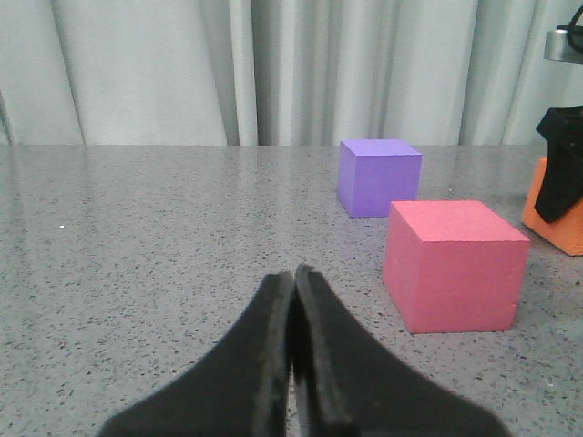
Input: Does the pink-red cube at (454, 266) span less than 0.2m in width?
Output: Yes.
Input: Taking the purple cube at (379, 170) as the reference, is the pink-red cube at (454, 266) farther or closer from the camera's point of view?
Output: closer
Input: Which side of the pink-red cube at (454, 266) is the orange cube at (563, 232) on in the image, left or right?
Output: right
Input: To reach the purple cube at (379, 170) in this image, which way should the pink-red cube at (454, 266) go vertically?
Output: up
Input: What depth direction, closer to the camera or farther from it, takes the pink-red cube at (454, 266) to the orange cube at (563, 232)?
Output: farther
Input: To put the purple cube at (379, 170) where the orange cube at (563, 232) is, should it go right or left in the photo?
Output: right
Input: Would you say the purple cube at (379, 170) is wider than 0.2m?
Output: No.
